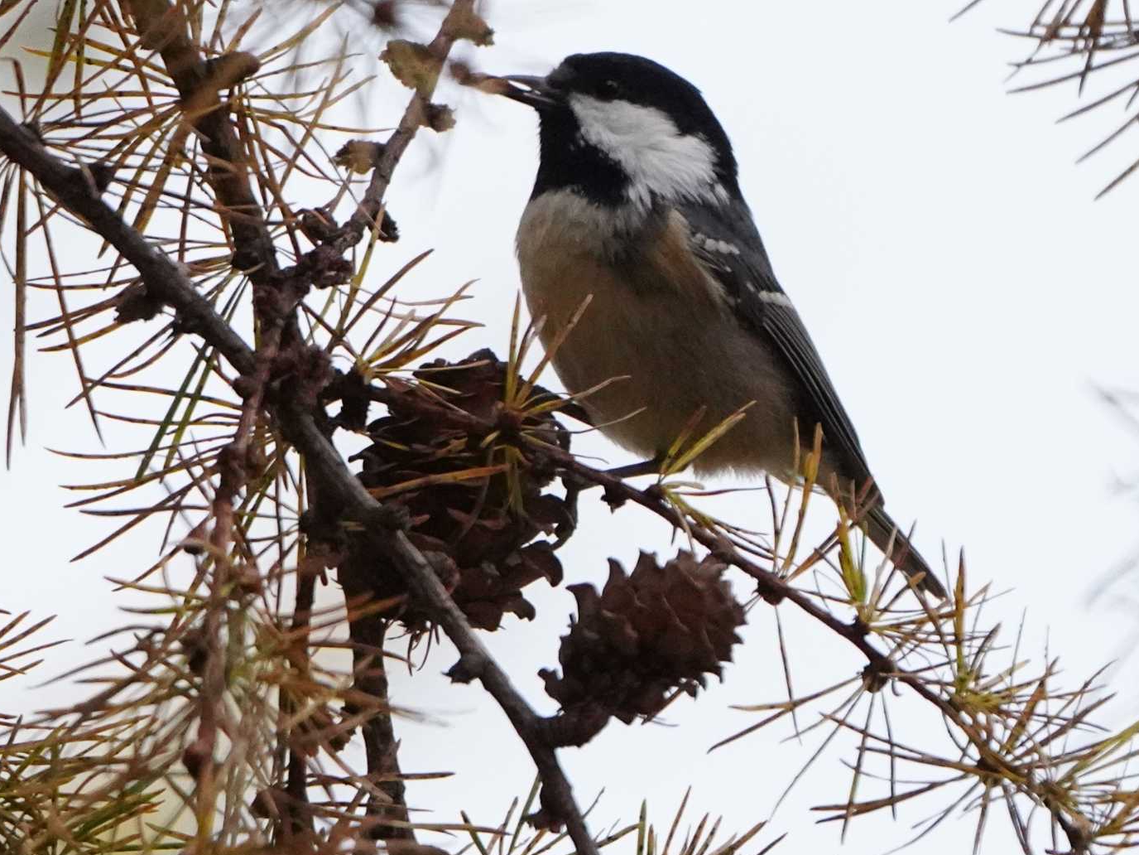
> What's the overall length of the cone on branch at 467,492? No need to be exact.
38 millimeters
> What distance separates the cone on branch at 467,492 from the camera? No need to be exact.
348 millimeters
